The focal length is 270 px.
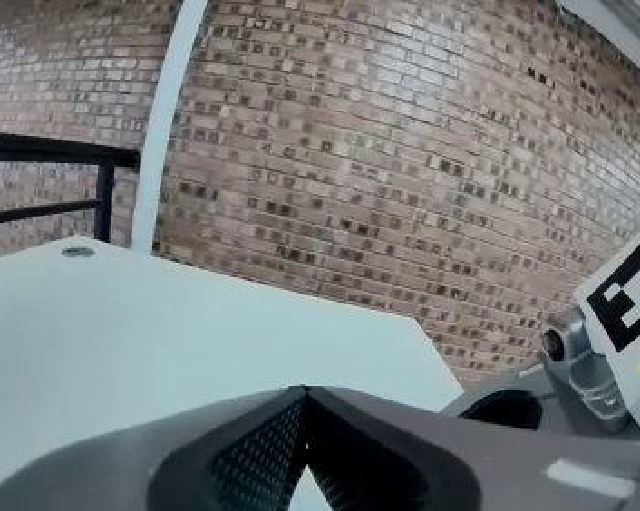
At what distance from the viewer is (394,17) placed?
3.205ft

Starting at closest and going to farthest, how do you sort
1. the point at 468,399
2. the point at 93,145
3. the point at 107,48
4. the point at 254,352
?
the point at 468,399, the point at 254,352, the point at 93,145, the point at 107,48

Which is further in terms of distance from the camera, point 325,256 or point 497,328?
point 497,328

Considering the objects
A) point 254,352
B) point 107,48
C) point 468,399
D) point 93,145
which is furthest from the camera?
point 107,48

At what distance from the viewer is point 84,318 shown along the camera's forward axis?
0.933 feet

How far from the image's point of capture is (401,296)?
127.1 centimetres

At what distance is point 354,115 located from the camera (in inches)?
42.67

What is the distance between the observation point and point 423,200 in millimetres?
1168

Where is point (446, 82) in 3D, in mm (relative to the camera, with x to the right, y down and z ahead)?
(567, -767, 1047)

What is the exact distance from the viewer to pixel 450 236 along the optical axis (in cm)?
120.6

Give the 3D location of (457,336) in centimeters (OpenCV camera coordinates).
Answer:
(72.2, 42.0, 132.7)

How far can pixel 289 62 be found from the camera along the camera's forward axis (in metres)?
1.025

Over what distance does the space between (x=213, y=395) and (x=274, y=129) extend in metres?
1.086

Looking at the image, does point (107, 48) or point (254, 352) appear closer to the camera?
point (254, 352)

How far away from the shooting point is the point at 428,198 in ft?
3.829

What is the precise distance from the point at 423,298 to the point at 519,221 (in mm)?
617

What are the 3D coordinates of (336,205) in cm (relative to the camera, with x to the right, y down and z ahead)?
(7.1, -21.6, 117.0)

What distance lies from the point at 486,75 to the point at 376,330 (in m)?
1.297

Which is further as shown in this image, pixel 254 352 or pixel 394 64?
pixel 394 64

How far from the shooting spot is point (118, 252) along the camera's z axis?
0.508 meters

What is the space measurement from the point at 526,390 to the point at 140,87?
5.171 feet

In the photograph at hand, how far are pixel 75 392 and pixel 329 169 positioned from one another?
1.104 metres

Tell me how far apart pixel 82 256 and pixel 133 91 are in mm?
1067
